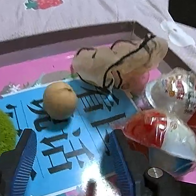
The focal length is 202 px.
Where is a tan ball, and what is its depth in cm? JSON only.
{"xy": [60, 99], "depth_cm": 16.9}
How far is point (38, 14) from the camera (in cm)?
33.3
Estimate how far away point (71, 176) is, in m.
0.15
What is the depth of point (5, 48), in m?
0.23
